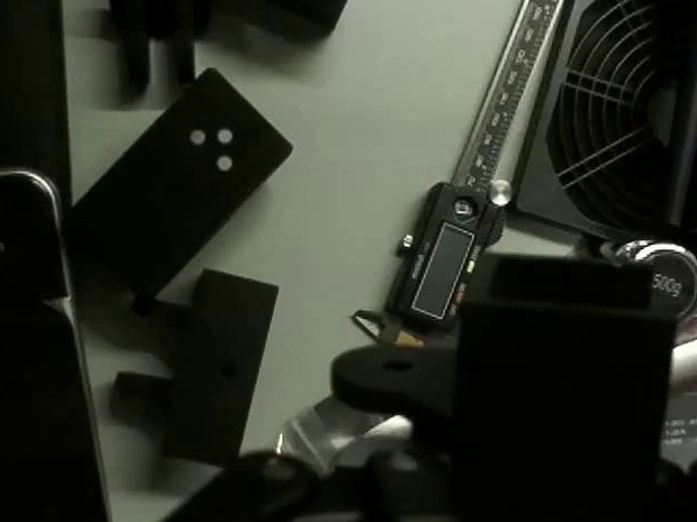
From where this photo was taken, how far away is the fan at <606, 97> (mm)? 378 millimetres
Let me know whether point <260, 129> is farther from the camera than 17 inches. No
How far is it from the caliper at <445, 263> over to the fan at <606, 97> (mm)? 105 millimetres
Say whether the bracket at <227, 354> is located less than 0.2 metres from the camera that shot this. No
